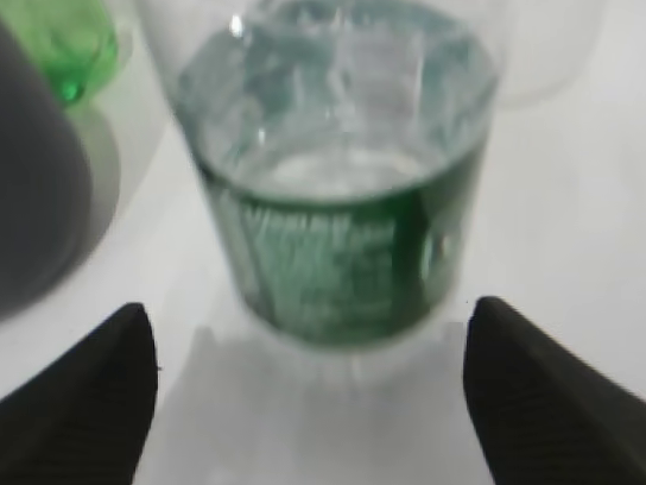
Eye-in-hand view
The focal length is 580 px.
| 3D distance between point column 567, row 31 and point column 543, row 379 | 180 mm |
| point column 188, row 63 camera range | 232 mm |
| point column 567, row 31 depth | 224 mm |
| sensor-to-point column 48, row 207 distance | 158 mm |
| 3D distance between point column 223, row 379 and point column 188, row 63 | 135 mm |
| 3D distance between point column 48, row 207 and point column 124, row 127 | 66 mm |
